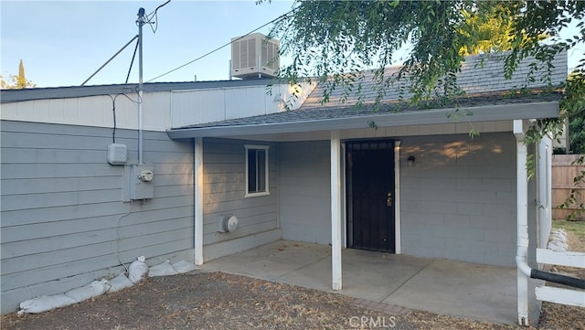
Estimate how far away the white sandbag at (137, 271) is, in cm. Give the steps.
Edges: (128, 278), (146, 263)
Physical size ≈ 34.5 cm
Apparent size = √((146 − 128)² + (278 − 263)²) = 23 px
Focal length ≈ 380 px
Distance = focal length × physical size / apparent size = 380 × 34.5 / 23 = 570.0 cm
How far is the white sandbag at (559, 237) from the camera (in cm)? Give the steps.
Edges: (549, 236), (568, 238)
Physical size ≈ 40.5 cm
Apparent size = √((568 − 549)² + (238 − 236)²) = 19 px
Distance = focal length × physical size / apparent size = 380 × 40.5 / 19 = 810.0 cm
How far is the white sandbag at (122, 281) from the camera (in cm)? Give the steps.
Edges: (108, 291), (133, 283)
Physical size ≈ 36.1 cm
Apparent size = √((133 − 108)² + (291 − 283)²) = 26 px
Distance = focal length × physical size / apparent size = 380 × 36.1 / 26 = 527.6 cm
